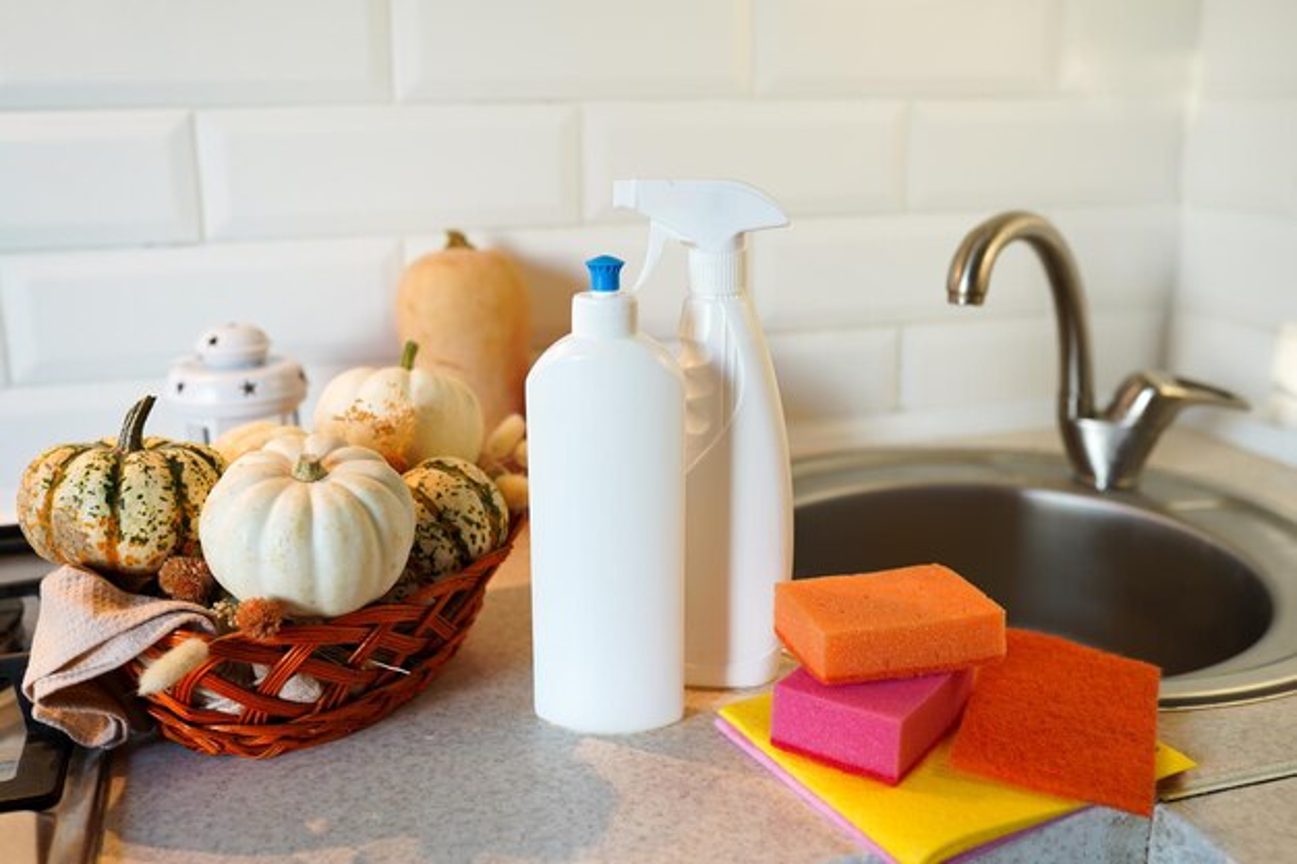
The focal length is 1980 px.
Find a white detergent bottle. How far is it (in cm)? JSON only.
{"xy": [726, 429], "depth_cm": 104.5}
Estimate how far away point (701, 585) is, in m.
1.06
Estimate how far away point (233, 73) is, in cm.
128.7
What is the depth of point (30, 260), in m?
1.28
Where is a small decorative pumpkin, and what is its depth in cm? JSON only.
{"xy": [309, 525], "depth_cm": 96.9}
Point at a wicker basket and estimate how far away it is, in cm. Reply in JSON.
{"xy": [326, 655], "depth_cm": 99.6}
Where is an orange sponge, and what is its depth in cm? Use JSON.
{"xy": [887, 624], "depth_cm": 97.9}
